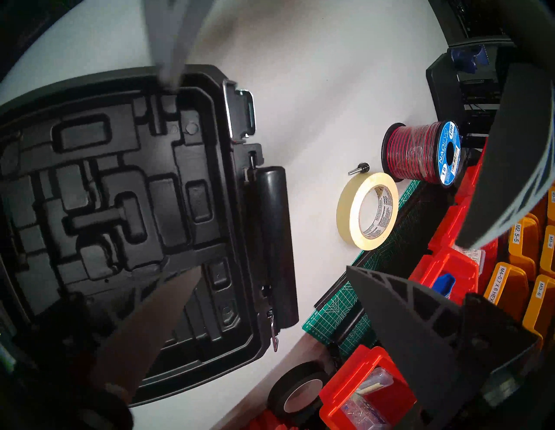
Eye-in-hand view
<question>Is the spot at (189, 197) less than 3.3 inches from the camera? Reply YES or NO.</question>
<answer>NO</answer>
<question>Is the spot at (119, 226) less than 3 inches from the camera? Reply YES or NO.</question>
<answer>NO</answer>
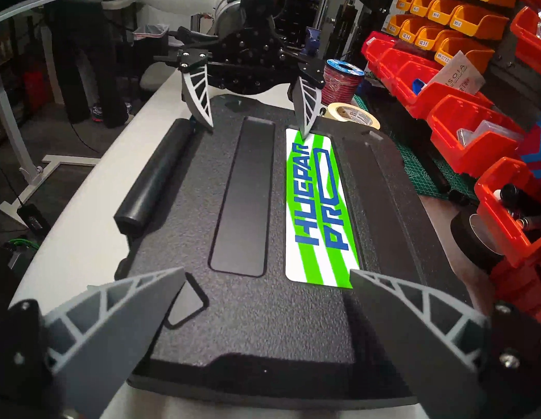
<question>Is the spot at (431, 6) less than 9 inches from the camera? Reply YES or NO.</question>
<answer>NO</answer>
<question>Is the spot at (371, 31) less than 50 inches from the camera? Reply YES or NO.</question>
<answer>YES</answer>
